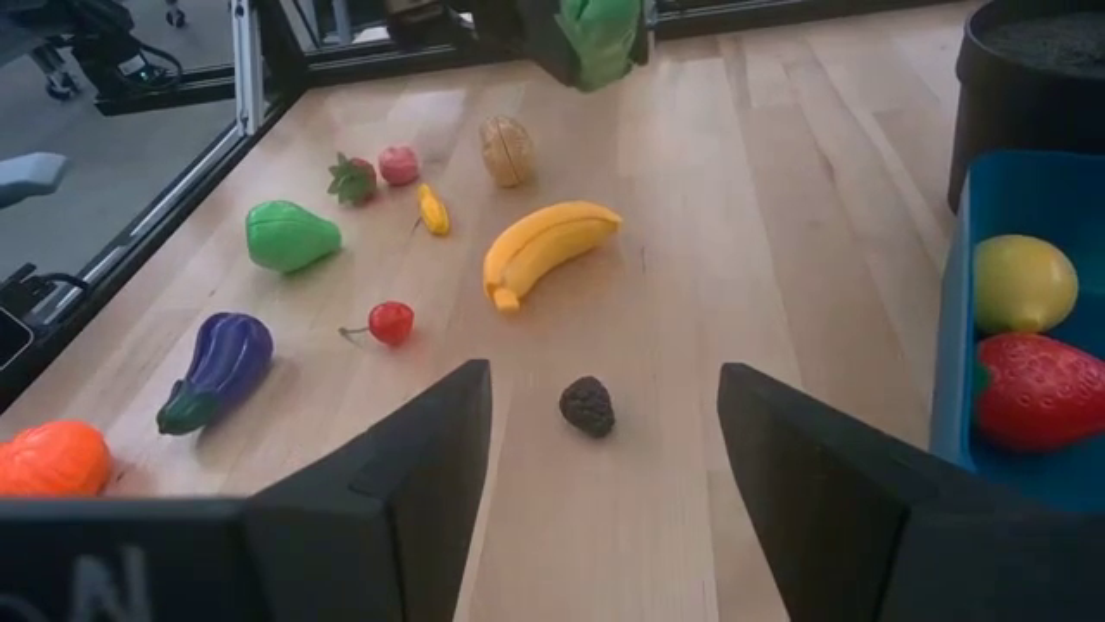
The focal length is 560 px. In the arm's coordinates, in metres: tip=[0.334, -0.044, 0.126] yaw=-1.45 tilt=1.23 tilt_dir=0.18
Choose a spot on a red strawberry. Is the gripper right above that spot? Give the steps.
Red strawberry: at (1041, 398)
Going straight down, the gripper lands: below the picture
Gap right in the picture ~ 0.153 m
Gap up in the picture ~ 0.061 m
Picture right, in the arm's axes = (cos(yaw), sin(yaw)) = (cos(-1.45), sin(-1.45)) = (0.121, -0.993)
Picture up, in the arm's axes = (-sin(yaw), cos(yaw)) = (0.993, 0.121)
Move = gap right * picture right + gap up * picture up = 0.153 * (0.121, -0.993) + 0.061 * (0.993, 0.121) = (0.079, -0.145) m
Goal = tip + move = (0.334, -0.044) + (0.079, -0.145) = (0.413, -0.189) m
Length of the move = sqrt(0.079**2 + (-0.145)**2) = 0.165 m
Lined up (within 0.02 m)? 0.165 >= 0.02, so no
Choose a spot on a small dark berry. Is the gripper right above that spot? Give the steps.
Small dark berry: at (584, 398)
Going straight down, the gripper lands: below the picture
Gap right in the picture ~ -0.012 m
Gap up in the picture ~ 0.099 m
Picture right, in the arm's axes = (cos(yaw), sin(yaw)) = (cos(-1.45), sin(-1.45)) = (0.121, -0.993)
Picture up, in the arm's axes = (-sin(yaw), cos(yaw)) = (0.993, 0.121)
Move = gap right * picture right + gap up * picture up = -0.012 * (0.121, -0.993) + 0.099 * (0.993, 0.121) = (0.097, 0.024) m
Goal = tip + move = (0.334, -0.044) + (0.097, 0.024) = (0.431, -0.020) m
Length of the move = sqrt(0.097**2 + 0.024**2) = 0.100 m
Lined up (within 0.02 m)? 0.100 >= 0.02, so no
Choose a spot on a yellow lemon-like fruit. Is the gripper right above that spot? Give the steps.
Yellow lemon-like fruit: at (1026, 279)
Going straight down, the gripper lands: below the picture
Gap right in the picture ~ 0.179 m
Gap up in the picture ~ 0.116 m
Picture right, in the arm's axes = (cos(yaw), sin(yaw)) = (cos(-1.45), sin(-1.45)) = (0.121, -0.993)
Picture up, in the arm's axes = (-sin(yaw), cos(yaw)) = (0.993, 0.121)
Move = gap right * picture right + gap up * picture up = 0.179 * (0.121, -0.993) + 0.116 * (0.993, 0.121) = (0.137, -0.164) m
Goal = tip + move = (0.334, -0.044) + (0.137, -0.164) = (0.471, -0.208) m
Length of the move = sqrt(0.137**2 + (-0.164)**2) = 0.214 m
Lined up (within 0.02 m)? 0.214 >= 0.02, so no
